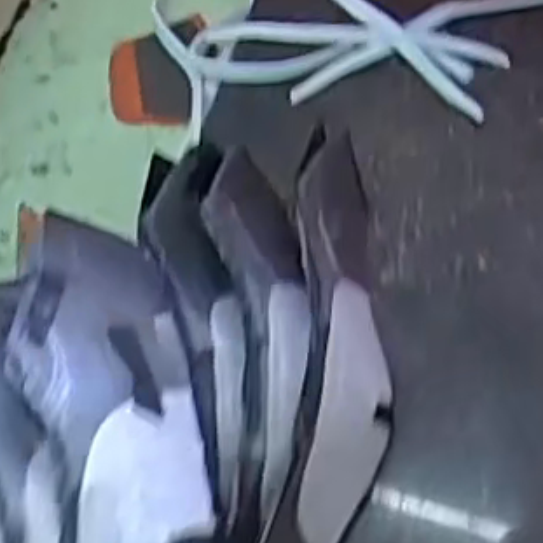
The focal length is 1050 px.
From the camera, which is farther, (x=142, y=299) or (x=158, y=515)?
(x=142, y=299)

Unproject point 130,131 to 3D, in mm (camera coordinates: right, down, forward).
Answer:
(-100, -99, 743)

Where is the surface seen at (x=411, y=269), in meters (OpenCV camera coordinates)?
(0.087, -0.001, 0.651)

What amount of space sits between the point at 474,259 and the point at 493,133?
0.089 m

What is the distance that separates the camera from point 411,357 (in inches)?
25.24

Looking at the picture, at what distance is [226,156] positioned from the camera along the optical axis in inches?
25.25

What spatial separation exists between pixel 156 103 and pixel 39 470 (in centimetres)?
31.4

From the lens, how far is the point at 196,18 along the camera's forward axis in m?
0.767

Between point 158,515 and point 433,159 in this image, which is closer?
point 158,515

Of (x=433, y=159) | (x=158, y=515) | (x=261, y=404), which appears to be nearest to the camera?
(x=158, y=515)

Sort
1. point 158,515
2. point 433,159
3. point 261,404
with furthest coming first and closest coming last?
point 433,159 → point 261,404 → point 158,515

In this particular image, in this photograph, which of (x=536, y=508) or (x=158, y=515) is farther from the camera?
(x=536, y=508)

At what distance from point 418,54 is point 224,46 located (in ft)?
0.448

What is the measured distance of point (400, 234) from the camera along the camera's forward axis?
0.660 meters

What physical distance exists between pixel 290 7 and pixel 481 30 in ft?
0.445

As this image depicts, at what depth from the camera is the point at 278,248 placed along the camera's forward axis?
0.606 m

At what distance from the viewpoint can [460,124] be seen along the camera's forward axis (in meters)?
0.683

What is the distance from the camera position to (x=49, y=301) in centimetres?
56.8

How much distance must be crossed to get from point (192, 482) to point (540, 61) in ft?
1.242

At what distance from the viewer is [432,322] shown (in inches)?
25.45

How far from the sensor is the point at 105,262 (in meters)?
0.618

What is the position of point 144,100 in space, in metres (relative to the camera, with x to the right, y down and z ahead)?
(-0.090, -0.122, 0.743)

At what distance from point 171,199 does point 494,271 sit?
205 mm
